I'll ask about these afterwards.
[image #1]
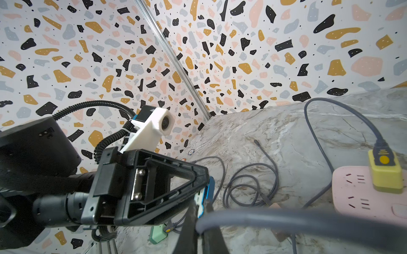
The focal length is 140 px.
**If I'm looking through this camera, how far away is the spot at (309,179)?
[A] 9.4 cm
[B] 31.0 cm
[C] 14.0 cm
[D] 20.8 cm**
B

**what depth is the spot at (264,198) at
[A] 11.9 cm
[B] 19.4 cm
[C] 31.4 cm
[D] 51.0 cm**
C

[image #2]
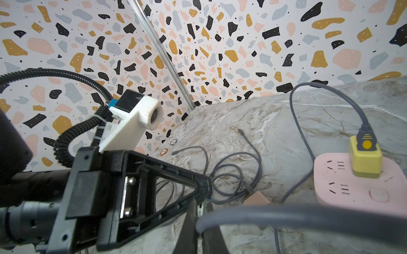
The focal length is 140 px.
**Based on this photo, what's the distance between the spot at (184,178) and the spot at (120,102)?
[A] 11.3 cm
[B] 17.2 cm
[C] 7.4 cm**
A

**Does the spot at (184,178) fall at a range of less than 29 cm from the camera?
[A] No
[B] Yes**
B

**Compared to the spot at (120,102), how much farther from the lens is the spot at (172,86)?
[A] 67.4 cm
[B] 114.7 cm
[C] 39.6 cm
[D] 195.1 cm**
A

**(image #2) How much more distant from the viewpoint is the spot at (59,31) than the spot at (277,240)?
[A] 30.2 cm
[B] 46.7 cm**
A

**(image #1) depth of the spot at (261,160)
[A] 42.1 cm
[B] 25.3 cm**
A

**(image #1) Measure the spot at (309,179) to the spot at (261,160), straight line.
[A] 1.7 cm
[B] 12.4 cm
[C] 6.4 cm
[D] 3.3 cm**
B

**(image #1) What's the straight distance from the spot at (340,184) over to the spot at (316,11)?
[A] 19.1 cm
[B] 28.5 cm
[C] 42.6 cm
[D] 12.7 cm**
C

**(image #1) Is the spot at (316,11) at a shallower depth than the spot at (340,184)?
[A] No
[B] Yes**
A

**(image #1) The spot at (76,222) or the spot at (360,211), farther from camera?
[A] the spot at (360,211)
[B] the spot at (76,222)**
A

